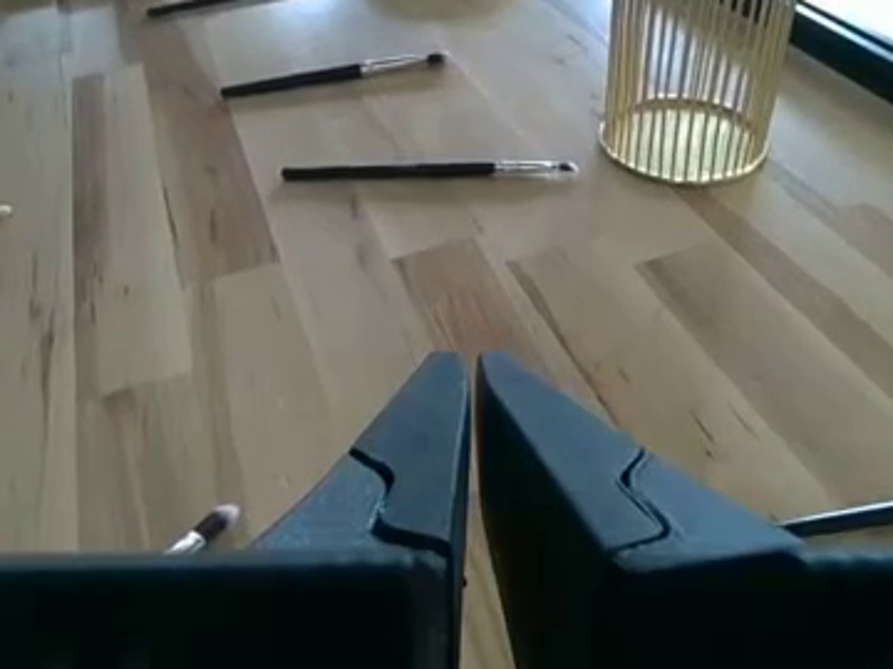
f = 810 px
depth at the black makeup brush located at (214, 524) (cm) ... 24.5
